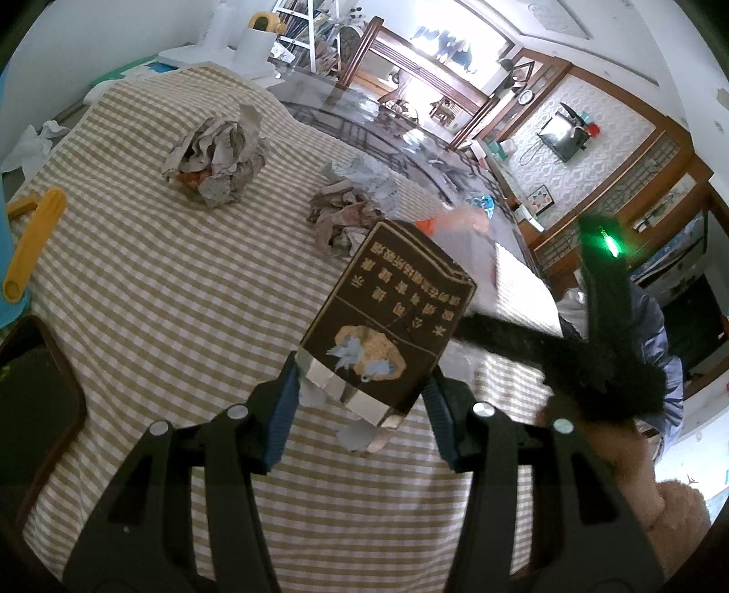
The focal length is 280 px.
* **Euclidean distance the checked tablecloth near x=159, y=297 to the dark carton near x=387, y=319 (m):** 0.142
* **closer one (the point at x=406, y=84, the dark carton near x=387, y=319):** dark carton near x=387, y=319
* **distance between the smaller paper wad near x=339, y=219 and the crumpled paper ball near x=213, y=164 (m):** 0.105
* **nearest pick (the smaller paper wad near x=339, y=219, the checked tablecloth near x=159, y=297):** checked tablecloth
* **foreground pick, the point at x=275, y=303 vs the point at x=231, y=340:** point at x=231, y=340
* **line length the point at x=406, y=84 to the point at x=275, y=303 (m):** 0.710
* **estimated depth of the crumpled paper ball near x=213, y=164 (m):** 0.165
